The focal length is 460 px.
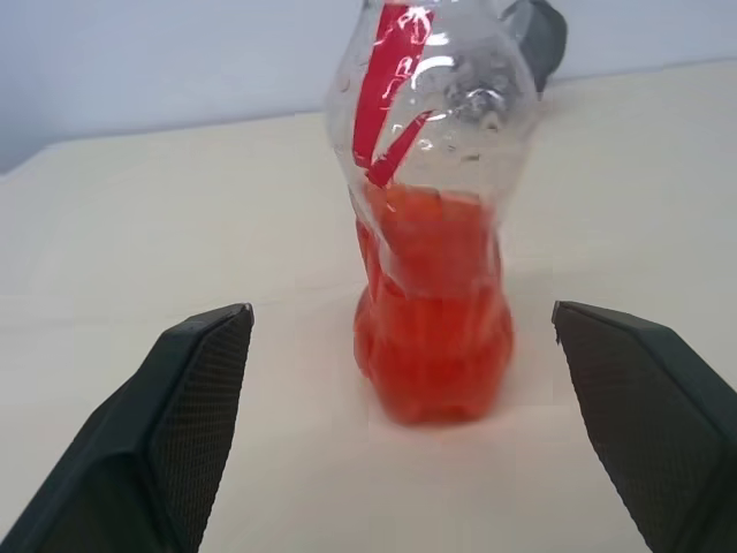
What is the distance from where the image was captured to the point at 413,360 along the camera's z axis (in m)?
0.160

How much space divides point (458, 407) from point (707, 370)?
0.113m

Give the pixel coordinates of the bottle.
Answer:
(433, 229)

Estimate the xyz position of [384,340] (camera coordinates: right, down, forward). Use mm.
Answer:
(4, 23, 163)

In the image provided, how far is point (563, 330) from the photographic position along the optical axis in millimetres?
98

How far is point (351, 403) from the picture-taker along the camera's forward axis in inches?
7.58

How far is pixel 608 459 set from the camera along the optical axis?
8.2 centimetres

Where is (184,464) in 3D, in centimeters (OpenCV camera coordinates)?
(-2.8, 2.8, 6.6)

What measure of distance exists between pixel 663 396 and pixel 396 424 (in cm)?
12.8

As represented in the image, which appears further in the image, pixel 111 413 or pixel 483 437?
pixel 483 437

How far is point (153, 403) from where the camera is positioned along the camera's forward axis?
6.1 centimetres

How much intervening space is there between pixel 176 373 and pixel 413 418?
5.04 inches

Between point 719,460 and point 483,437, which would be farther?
point 483,437

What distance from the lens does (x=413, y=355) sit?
159mm

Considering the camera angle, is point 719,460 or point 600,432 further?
point 600,432

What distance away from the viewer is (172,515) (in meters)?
0.062

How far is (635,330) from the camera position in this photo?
0.248ft
